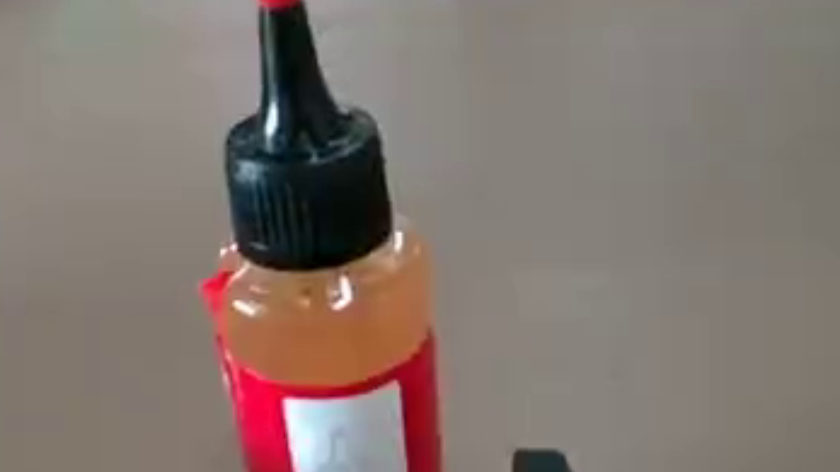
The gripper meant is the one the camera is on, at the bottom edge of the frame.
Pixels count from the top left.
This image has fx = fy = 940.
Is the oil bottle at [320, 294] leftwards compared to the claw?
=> no
